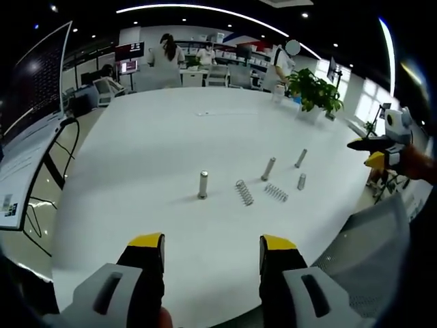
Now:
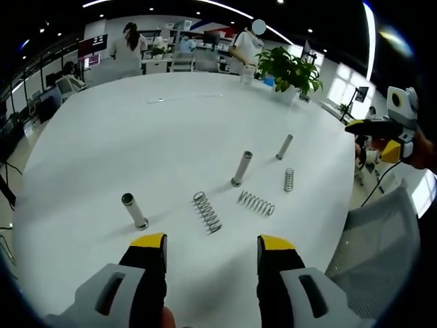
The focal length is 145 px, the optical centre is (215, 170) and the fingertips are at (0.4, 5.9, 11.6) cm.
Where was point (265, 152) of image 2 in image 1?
[287, 160]
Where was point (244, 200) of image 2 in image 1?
[268, 190]
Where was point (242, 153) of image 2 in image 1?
[269, 159]
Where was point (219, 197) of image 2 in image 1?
[251, 186]
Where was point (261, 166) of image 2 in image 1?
[282, 170]
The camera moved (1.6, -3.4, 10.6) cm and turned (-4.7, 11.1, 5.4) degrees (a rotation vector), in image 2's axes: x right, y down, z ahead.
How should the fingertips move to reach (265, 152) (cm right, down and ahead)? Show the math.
Same point in image 1: (287, 160)
Lens distortion: too large to triangulate
Estimated depth ≈ 29.5 cm
Right of the camera ≈ 10.9 cm
Down from the camera ≈ -3.8 cm
Offset = (right, down, depth) − fingertips = (10.9, -3.8, 29.5) − (0.4, 5.9, 11.6) = (10.5, -9.7, 17.9) cm
Would the fingertips close on that exact spot? no
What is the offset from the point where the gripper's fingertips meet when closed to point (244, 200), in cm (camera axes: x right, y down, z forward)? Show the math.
Same point in image 1: (268, 190)
Lens distortion: small
Corrected for the turn = (268, 190) rotated by (4.7, -11.1, -5.4) degrees = (239, 174)
Parallax in y = 174 − 200 = -26 px
Pixels from centre = 174 − 170 = 4 px
Depth = (focal length × move down − pixels from centre × move ahead) / parallax = (145 × (-3.4) − 4 × 10.6) / (-26) = (-493 − 42.4) / (-26) = -535.4 / (-26) = 20.6 cm
Right of the camera ≈ 4.2 cm
Down from the camera ≈ 4.4 cm
Offset = (right, down, depth) − fingertips = (4.2, 4.4, 20.6) − (0.4, 5.9, 11.6) = (3.8, -1.5, 9.0) cm
Would the fingertips close on that exact spot? no
